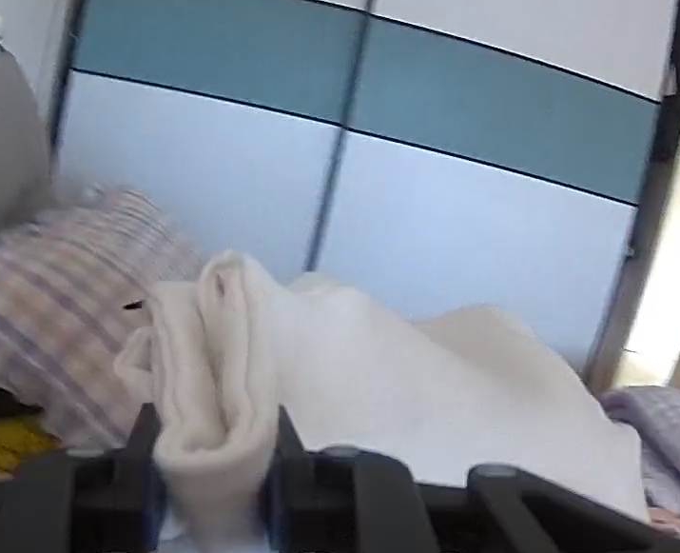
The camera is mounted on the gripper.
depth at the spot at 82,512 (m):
0.09
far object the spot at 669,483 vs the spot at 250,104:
spot at 250,104
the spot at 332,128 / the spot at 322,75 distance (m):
0.14
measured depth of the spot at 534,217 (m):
1.91
